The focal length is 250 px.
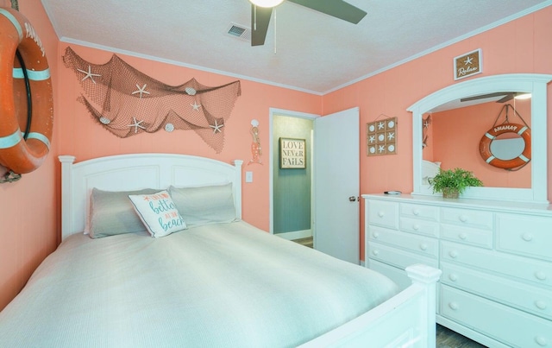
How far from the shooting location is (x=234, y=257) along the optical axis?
51.9 inches

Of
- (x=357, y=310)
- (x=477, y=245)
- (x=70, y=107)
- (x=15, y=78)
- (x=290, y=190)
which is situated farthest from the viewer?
(x=290, y=190)

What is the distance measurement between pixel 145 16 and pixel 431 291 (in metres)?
2.43

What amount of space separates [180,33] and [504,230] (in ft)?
8.97

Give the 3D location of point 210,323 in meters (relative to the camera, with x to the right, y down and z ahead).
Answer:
(-0.20, 0.46, 0.76)

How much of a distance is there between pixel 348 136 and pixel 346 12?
5.73 feet

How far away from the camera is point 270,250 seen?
4.70 ft

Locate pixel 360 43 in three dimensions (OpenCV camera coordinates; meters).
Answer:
(0.75, -1.16, 2.20)

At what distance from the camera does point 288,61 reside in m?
2.56

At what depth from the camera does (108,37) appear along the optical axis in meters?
2.09

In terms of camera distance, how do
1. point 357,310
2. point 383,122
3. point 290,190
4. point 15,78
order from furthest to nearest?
point 290,190 → point 383,122 → point 15,78 → point 357,310

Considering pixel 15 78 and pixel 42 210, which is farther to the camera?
pixel 42 210

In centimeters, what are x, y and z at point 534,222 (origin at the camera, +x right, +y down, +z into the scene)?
(152, 28, 145)

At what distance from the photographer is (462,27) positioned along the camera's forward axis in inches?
77.4

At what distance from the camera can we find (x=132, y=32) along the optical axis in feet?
6.63

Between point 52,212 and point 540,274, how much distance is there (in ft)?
10.9

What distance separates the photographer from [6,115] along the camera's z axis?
90 cm

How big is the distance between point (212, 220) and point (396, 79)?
2.36m

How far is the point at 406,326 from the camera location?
3.17 feet

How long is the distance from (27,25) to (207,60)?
1.60m

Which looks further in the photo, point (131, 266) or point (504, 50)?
point (504, 50)

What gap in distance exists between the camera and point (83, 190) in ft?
6.75

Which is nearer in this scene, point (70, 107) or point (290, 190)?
point (70, 107)
